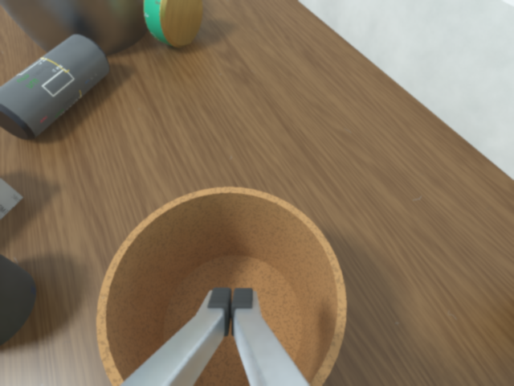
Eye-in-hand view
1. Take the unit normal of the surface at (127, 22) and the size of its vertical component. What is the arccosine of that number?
About 78 degrees
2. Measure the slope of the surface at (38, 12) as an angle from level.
About 85 degrees
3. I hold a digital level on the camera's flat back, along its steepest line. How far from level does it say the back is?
About 34 degrees
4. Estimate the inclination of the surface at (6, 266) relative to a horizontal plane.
About 88 degrees
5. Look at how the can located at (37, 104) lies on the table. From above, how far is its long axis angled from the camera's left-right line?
About 67 degrees
